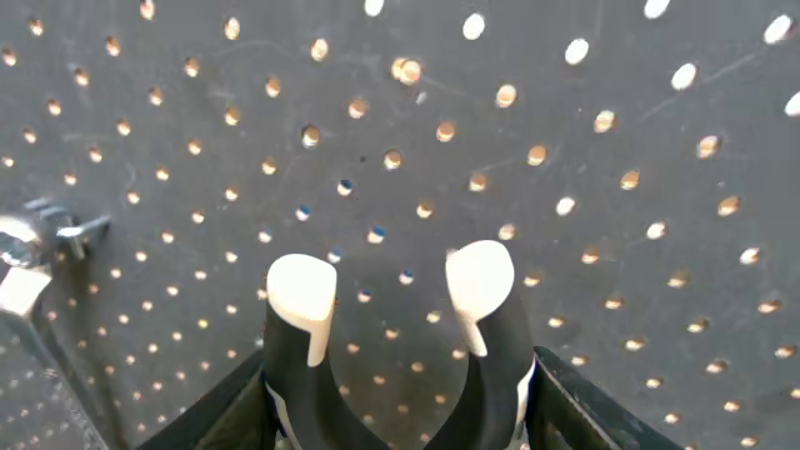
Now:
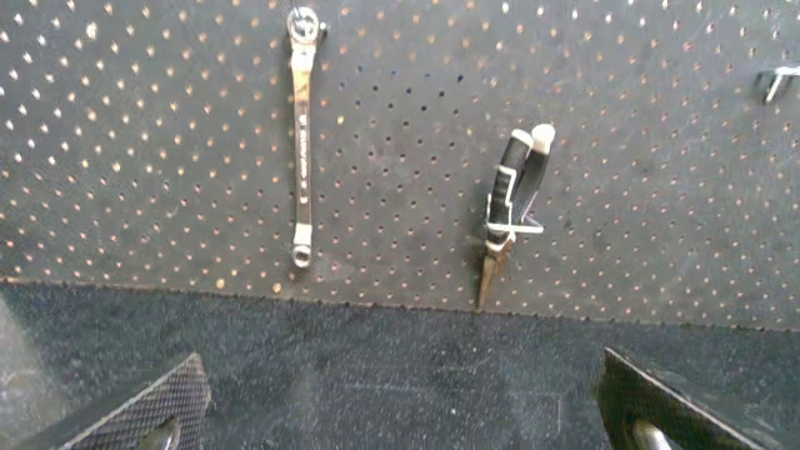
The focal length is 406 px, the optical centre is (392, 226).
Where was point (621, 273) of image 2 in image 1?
out of view
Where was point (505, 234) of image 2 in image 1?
out of view
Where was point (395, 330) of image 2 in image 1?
out of view
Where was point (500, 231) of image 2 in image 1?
out of view
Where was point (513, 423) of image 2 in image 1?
out of view
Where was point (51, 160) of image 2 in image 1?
out of view
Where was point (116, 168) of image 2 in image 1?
out of view
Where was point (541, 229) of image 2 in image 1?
out of view
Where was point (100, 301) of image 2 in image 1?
out of view
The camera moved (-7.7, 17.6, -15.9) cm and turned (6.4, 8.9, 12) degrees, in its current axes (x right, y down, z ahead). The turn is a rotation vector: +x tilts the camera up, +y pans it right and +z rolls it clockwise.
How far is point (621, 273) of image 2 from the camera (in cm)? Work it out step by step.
Same point in image 1: out of view, so can't triangulate
Estimated depth ≈ 37.3 cm
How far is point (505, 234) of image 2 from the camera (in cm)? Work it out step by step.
Same point in image 1: out of view, so can't triangulate
Estimated depth ≈ 33.0 cm
